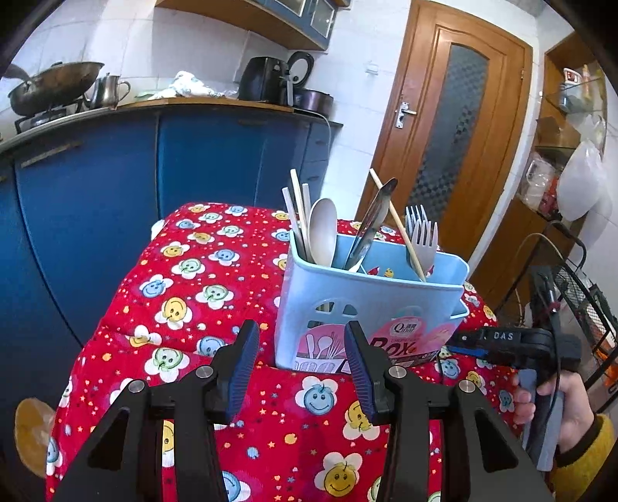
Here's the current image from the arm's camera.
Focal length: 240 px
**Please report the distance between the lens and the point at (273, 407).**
6.5 inches

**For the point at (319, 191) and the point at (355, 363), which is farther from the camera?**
the point at (319, 191)

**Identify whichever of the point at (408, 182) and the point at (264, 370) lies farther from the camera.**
the point at (408, 182)

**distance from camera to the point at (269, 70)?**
33.7 inches

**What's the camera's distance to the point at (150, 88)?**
25.7 inches

